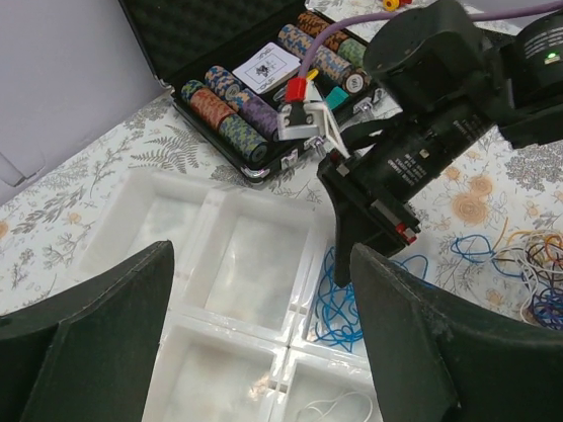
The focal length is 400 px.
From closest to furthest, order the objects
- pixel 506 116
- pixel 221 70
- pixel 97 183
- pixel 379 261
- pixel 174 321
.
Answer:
1. pixel 379 261
2. pixel 506 116
3. pixel 174 321
4. pixel 97 183
5. pixel 221 70

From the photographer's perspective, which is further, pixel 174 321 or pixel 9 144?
pixel 9 144

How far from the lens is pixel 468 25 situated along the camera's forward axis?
27.1 centimetres

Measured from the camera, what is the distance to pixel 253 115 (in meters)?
0.548

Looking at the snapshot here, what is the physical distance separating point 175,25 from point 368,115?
30.4 cm

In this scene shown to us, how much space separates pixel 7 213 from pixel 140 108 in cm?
24.5

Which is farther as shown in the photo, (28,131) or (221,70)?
(221,70)

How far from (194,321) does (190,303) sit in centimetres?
3.5

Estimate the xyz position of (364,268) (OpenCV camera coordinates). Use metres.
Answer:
(0.027, 0.019, 0.133)

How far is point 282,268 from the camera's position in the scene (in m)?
0.481

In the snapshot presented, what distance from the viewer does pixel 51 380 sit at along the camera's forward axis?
65mm

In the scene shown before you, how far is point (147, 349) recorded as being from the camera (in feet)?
0.389

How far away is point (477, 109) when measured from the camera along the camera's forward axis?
11.93 inches

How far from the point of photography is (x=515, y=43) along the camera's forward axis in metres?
0.294

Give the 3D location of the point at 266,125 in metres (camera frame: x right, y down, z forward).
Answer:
(-0.020, -0.115, 0.537)

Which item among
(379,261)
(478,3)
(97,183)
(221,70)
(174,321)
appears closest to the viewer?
(379,261)

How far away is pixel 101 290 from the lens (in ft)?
0.308

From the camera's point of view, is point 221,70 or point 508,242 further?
point 221,70

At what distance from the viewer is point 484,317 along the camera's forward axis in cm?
8.3

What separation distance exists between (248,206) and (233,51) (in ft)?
0.927

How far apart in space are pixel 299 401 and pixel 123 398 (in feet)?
1.136

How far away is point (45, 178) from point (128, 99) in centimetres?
17.0

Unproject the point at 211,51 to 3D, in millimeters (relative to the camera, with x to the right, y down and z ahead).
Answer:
(-110, -250, 611)
